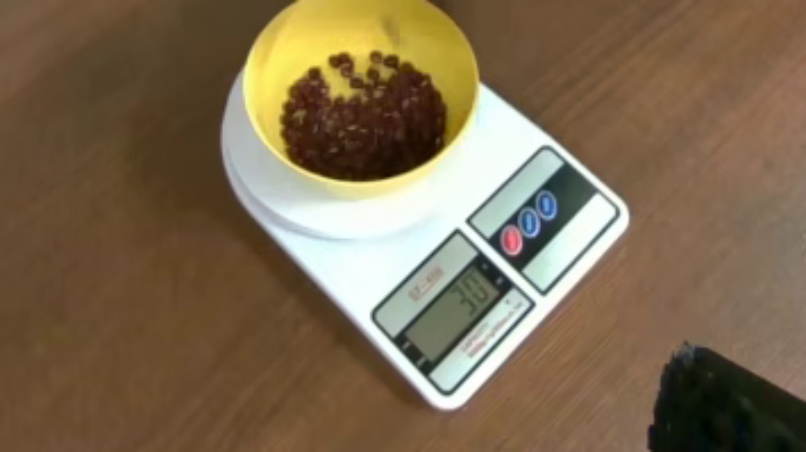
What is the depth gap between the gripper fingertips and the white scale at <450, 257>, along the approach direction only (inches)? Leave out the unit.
10

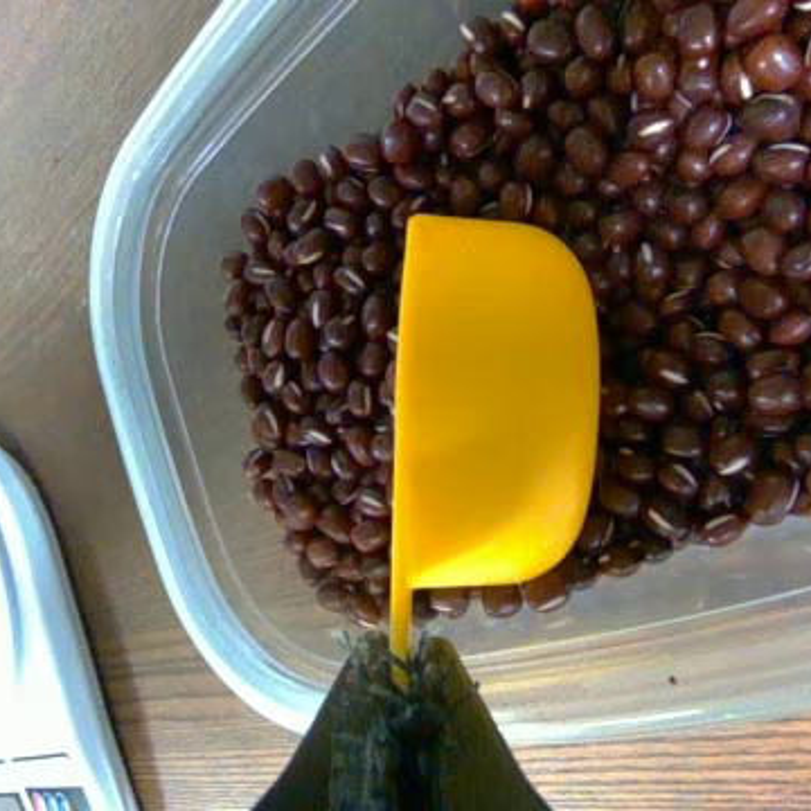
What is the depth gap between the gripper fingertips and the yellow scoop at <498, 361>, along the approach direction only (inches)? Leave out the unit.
1

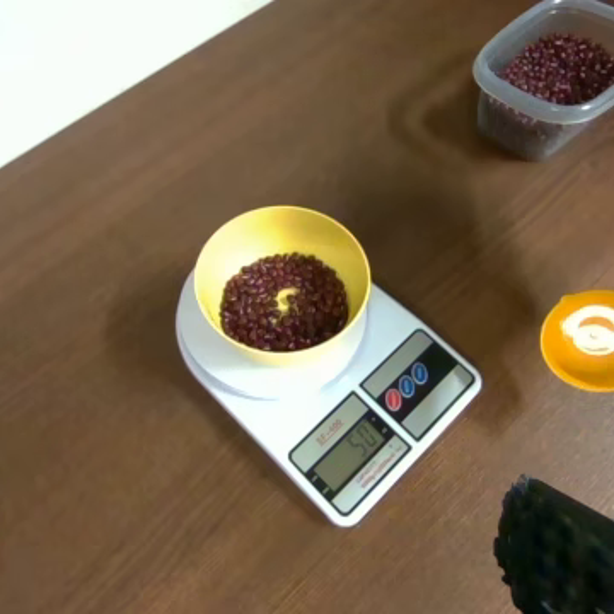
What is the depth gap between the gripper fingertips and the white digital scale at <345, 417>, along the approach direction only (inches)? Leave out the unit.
10

